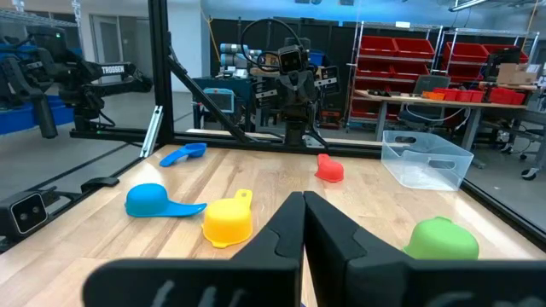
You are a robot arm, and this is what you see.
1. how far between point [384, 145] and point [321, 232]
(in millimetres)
668
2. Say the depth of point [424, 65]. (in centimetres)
382.0
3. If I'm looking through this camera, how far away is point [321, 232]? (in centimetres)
7.7
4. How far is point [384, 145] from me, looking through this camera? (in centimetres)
68.9
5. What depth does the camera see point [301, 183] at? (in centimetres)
56.5
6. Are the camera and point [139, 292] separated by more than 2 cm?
yes
